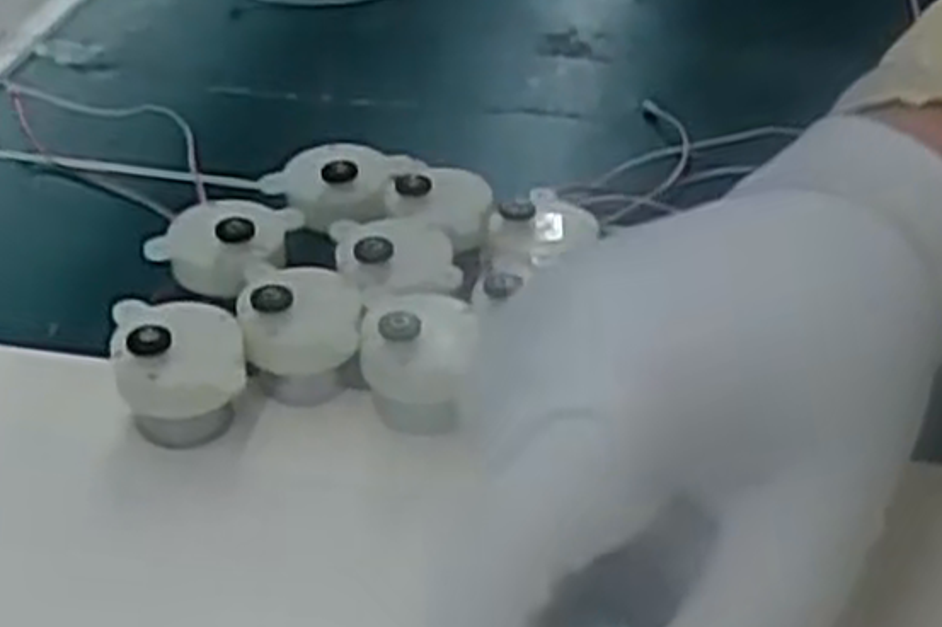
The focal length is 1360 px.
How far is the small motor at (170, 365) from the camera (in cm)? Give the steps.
Edges: (178, 301), (178, 448)
Actual size ~ 3.7 cm
Size in pixels = 448 - 301 = 147 px
Depth = focal length * actual size / size in pixels = 1360 * 3.7 / 147 = 34.2 cm
